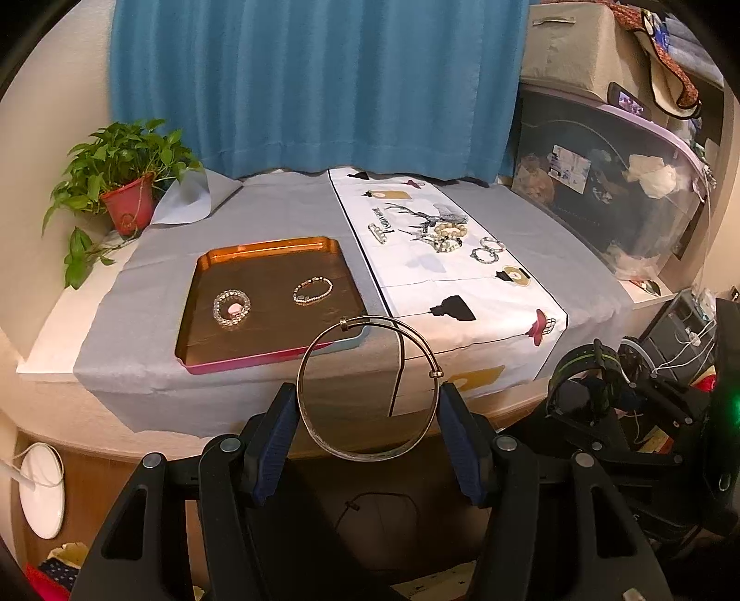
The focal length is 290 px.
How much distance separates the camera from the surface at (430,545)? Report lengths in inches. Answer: 21.7in
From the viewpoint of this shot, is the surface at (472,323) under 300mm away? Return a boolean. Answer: false
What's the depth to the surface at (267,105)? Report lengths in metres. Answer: 0.620m
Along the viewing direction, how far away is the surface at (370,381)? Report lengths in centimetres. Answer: 37.6cm
